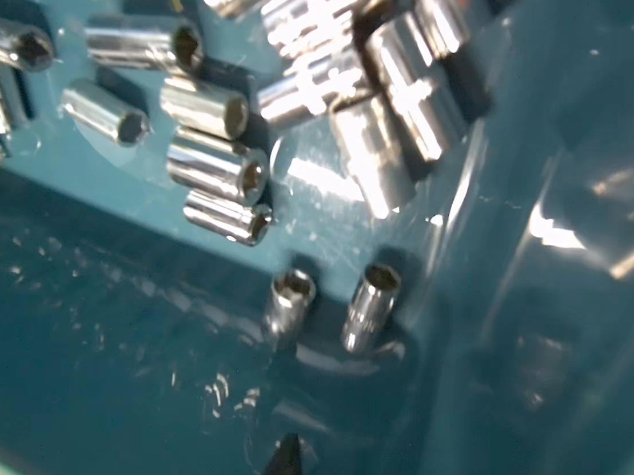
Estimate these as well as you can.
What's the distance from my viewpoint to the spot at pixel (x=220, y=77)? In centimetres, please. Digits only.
10.4
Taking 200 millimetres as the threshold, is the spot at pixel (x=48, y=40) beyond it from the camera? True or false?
false
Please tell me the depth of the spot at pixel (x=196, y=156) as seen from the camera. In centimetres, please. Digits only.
10.8
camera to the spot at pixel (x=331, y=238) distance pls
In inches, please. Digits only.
4.4
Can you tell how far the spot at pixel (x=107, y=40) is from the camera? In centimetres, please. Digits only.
10.6
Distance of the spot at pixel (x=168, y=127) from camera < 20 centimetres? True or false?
true
